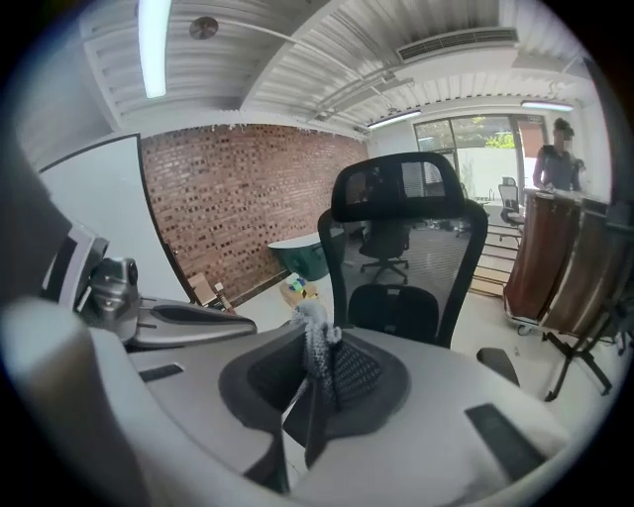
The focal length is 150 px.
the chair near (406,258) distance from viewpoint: 0.40 meters
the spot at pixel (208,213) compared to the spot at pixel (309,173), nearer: the spot at pixel (208,213)
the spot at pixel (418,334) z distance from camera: 0.42 meters
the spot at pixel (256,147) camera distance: 1.72 meters
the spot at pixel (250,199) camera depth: 1.81 meters
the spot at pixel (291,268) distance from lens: 1.89 meters
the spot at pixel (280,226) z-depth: 2.18 meters
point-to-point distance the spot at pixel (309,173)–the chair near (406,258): 2.46 meters
